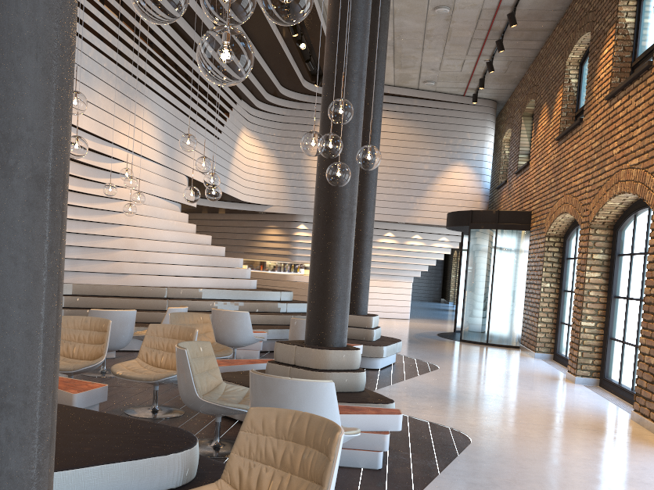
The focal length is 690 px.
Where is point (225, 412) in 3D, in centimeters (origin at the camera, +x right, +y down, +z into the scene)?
(-71, 118, 475)

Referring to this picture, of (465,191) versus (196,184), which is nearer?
(196,184)

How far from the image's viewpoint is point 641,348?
7242 millimetres

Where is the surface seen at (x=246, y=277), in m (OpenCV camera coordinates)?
(-1.42, 0.58, 12.08)

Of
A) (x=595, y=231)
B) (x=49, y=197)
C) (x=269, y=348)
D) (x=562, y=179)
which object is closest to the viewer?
(x=49, y=197)

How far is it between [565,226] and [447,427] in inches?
272

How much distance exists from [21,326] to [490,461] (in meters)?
5.00

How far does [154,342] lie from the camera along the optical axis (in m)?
6.29

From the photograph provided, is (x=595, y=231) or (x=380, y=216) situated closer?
(x=595, y=231)

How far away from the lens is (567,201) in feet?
36.5

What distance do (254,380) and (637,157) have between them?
5945 millimetres

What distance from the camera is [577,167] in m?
10.7

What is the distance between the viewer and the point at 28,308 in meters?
0.73

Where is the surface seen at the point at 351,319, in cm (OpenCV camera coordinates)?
(36, 110, 1015)

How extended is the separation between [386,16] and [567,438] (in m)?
6.79

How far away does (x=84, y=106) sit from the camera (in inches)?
190

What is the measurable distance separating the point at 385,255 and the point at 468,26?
7548 millimetres

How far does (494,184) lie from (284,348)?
15.5 metres

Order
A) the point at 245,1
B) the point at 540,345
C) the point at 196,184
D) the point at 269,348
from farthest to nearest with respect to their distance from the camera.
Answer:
the point at 196,184
the point at 540,345
the point at 269,348
the point at 245,1

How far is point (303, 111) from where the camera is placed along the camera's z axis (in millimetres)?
18243

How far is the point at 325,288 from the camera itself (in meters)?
5.91

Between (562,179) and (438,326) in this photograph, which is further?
(438,326)

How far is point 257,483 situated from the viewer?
2900mm
